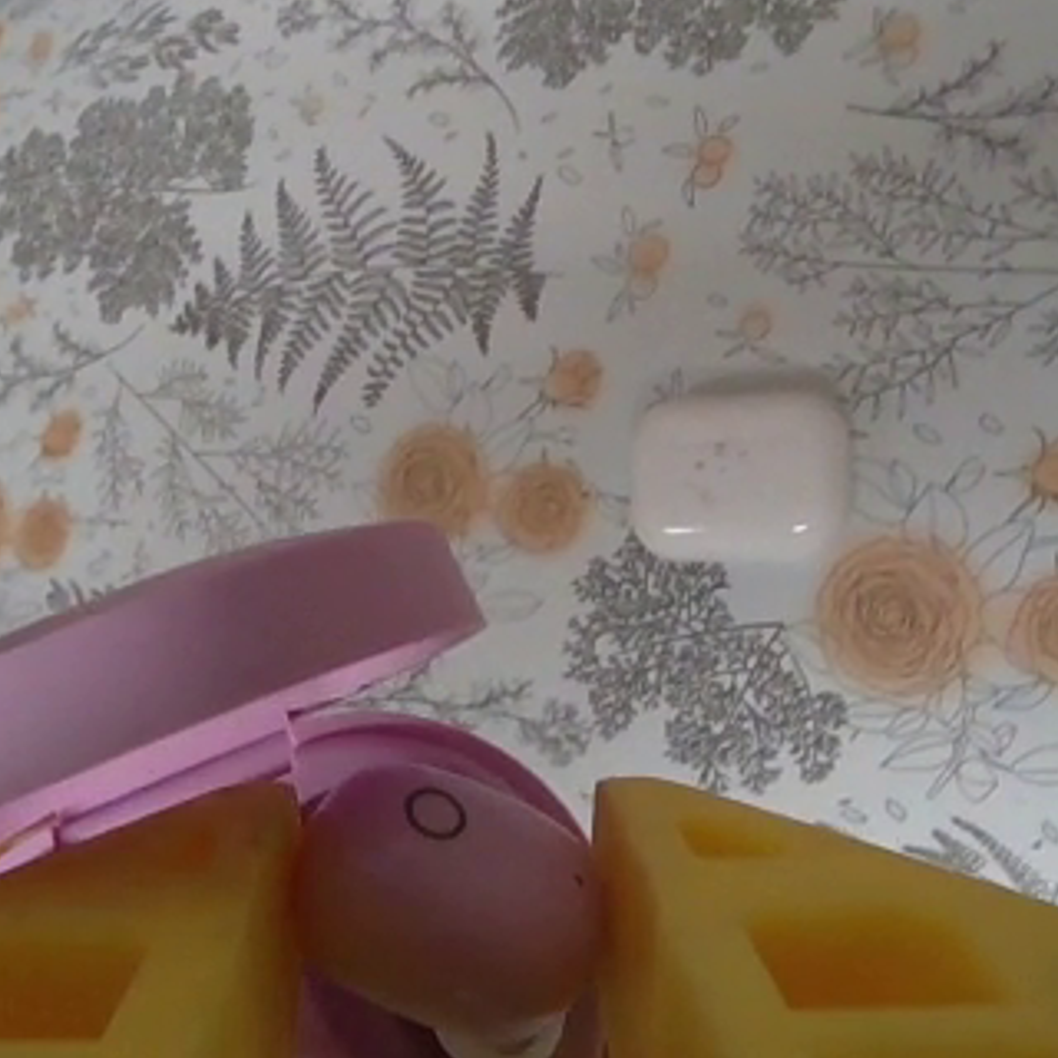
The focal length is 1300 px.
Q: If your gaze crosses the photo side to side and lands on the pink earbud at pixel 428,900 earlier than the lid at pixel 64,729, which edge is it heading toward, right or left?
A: Left
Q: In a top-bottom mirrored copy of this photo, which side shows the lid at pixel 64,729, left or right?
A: Left
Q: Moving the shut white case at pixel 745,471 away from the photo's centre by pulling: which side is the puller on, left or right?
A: Right
